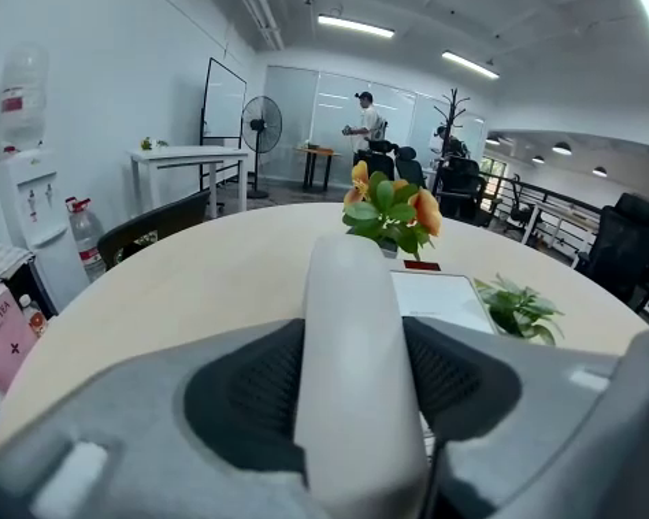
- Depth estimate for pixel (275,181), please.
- 156.0 in
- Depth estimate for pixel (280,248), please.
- 13.3 in
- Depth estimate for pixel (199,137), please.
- 87.8 in
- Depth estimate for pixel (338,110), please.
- 139.2 in
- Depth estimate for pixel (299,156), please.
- 158.6 in
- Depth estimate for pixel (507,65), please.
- 86.2 in
